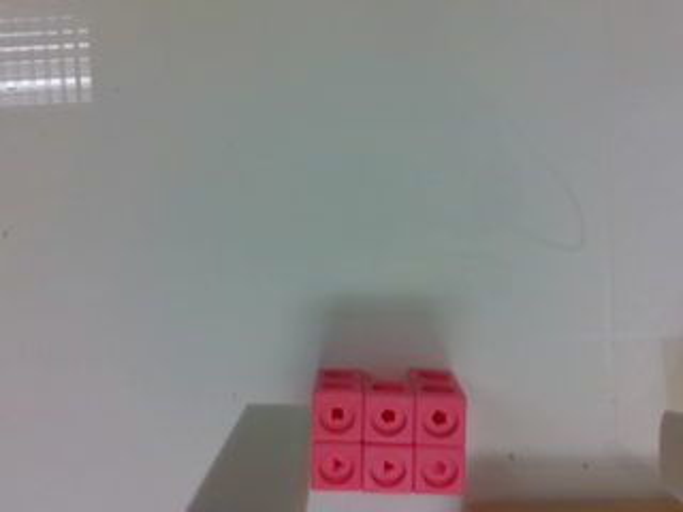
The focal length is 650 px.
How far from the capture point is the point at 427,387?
10.33 inches

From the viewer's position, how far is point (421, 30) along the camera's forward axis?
281mm

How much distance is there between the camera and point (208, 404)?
0.949ft

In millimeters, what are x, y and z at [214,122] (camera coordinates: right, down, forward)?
(-55, -57, 283)

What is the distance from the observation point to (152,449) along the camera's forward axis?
0.953ft

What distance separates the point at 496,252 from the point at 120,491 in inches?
7.72

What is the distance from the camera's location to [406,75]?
0.28 metres

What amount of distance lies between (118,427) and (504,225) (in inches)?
7.52

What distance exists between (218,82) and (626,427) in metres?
0.23

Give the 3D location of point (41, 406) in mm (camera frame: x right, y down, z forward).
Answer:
(-132, 67, 290)

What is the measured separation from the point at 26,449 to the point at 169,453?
2.48 inches

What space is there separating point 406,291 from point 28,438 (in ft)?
0.58

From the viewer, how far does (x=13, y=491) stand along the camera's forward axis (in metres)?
0.29

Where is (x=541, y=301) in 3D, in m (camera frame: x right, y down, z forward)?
(0.086, 0.021, 0.286)

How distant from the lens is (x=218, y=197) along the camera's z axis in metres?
0.28

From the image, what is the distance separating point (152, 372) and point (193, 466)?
0.04 metres

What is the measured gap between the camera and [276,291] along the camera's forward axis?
0.29 m

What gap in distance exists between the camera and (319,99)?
28.2 cm
